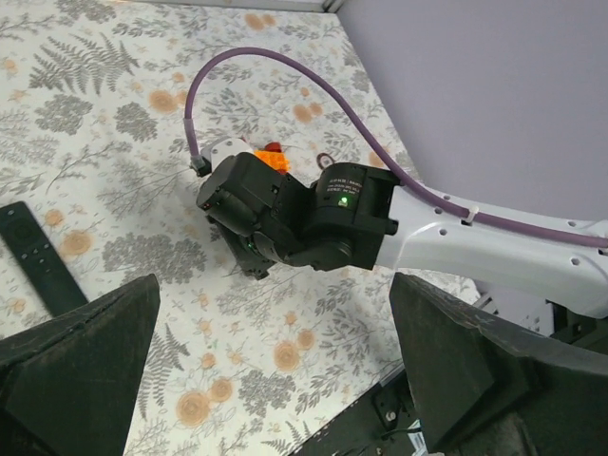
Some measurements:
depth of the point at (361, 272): 71 centimeters
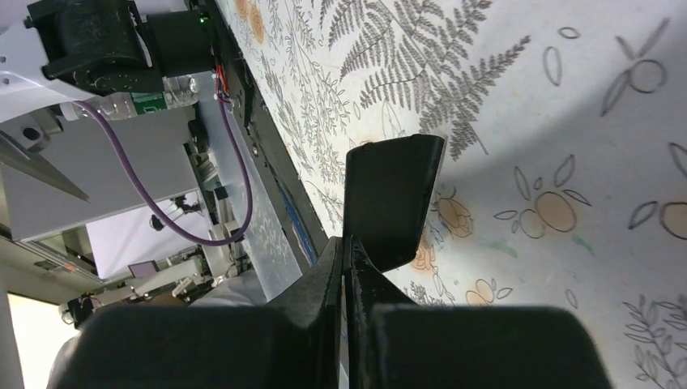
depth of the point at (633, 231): 9 centimeters
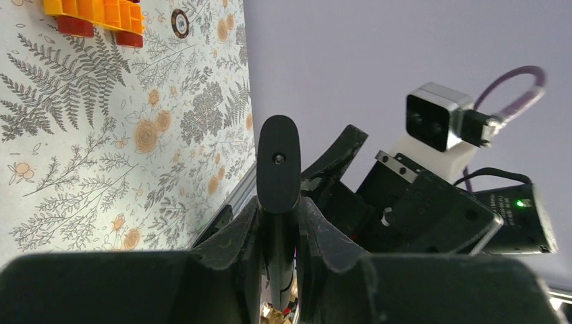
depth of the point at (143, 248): 42 centimeters
